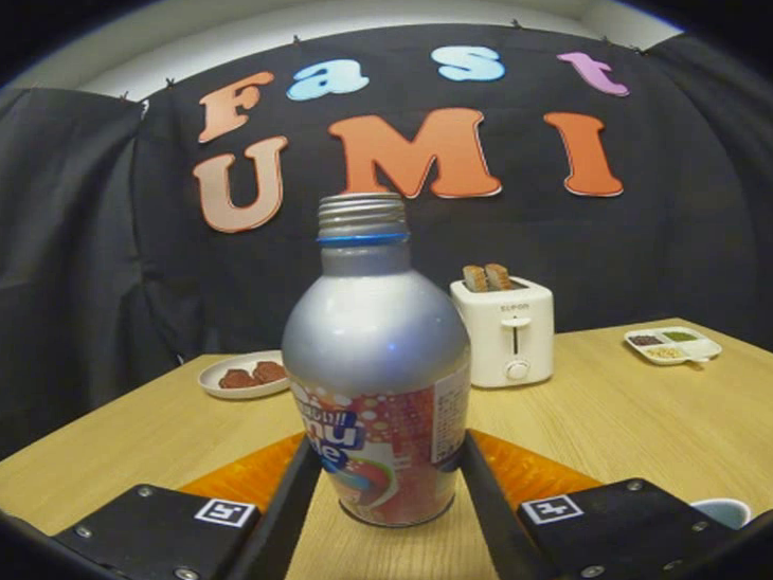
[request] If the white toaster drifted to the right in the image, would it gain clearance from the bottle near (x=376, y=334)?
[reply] yes
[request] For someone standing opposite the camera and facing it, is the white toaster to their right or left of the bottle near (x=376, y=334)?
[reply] left
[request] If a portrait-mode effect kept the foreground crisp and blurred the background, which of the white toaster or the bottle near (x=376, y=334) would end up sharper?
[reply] the bottle
